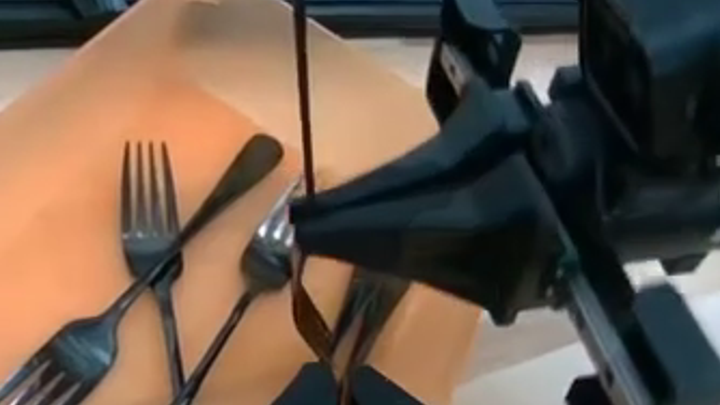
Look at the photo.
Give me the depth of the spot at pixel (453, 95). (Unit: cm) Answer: Maybe 30.9 cm.
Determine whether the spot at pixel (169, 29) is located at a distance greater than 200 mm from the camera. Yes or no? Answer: yes
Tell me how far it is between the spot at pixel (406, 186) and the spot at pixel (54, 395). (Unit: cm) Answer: Best guess: 15.1 cm.
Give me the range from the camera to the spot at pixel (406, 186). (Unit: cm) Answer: It's about 24.8 cm away.
